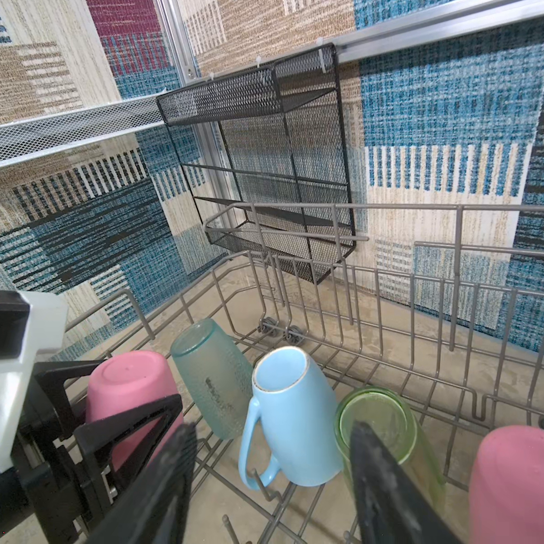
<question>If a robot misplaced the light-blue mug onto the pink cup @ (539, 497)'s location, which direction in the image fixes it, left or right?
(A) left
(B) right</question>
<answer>A</answer>
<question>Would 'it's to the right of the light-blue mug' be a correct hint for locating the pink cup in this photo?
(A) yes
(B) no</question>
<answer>A</answer>
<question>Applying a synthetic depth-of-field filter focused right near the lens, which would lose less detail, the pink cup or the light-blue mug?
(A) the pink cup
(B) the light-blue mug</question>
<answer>A</answer>
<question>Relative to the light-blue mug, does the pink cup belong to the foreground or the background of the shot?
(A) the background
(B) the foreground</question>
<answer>B</answer>
